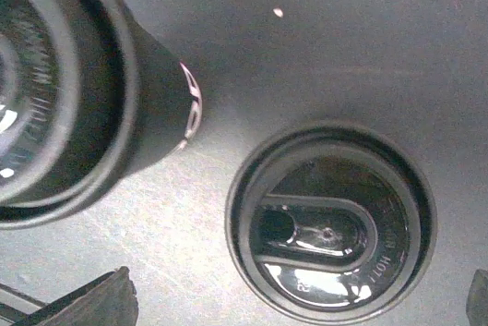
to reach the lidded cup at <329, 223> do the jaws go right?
Yes
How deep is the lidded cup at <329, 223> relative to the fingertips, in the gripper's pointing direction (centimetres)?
I'd say 4.6 cm.
